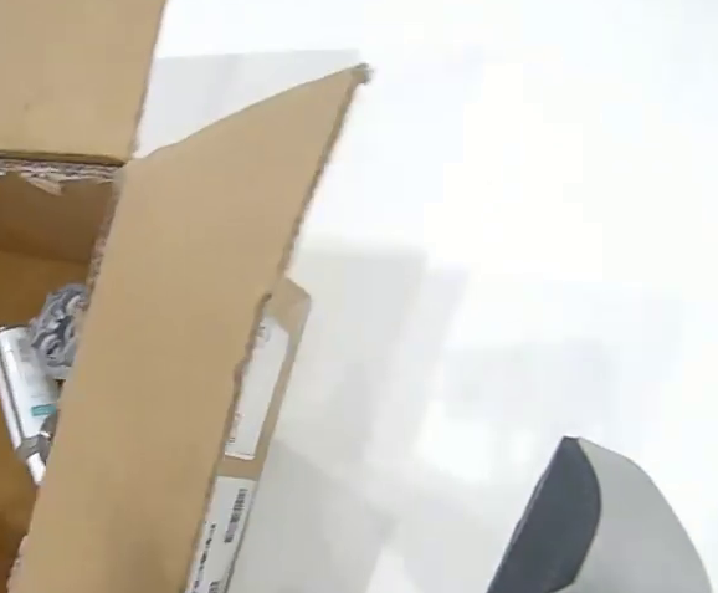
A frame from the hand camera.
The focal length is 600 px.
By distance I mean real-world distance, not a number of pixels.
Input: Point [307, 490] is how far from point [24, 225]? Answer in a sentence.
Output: From point [24, 225] to point [307, 490] it is 23.4 centimeters.
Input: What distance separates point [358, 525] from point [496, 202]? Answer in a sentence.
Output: A straight line from point [358, 525] to point [496, 202] would be 18.4 centimeters long.
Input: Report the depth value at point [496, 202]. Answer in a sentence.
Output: Point [496, 202] lies at roughly 33.4 centimeters from the camera.
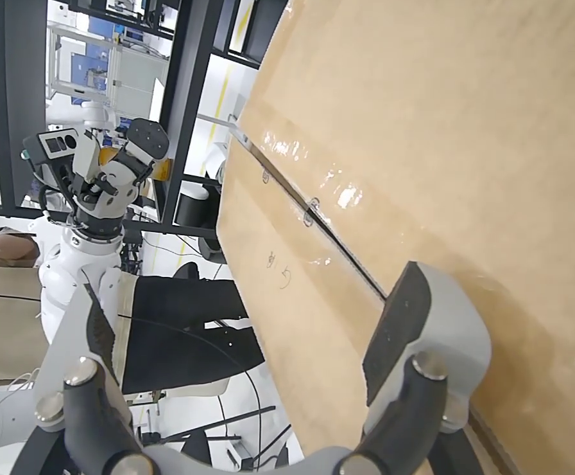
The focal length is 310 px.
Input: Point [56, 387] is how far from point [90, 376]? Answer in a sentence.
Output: From point [90, 376] to point [56, 387] it is 1.4 centimeters.
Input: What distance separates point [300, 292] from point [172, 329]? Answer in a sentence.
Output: A straight line from point [300, 292] to point [172, 329] would be 67.5 centimeters long.
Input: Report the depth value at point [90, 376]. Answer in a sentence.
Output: Point [90, 376] lies at roughly 6.9 centimeters from the camera.
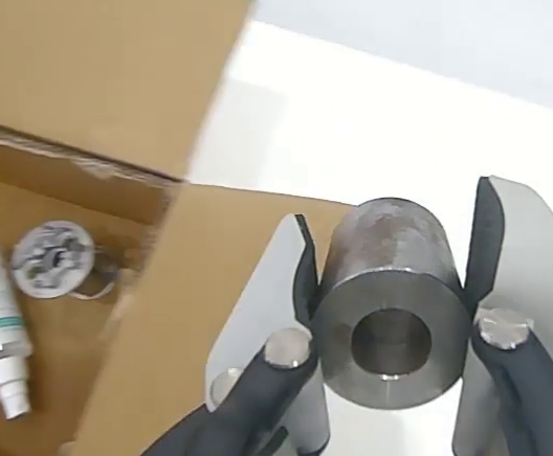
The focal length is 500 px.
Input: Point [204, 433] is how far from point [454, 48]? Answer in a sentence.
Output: From point [454, 48] to point [204, 433] it is 116.2 centimeters.
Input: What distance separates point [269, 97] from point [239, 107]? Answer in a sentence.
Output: A straight line from point [269, 97] to point [239, 107] would be 2.8 centimeters long.
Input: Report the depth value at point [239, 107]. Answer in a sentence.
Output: Point [239, 107] lies at roughly 48.1 centimeters from the camera.
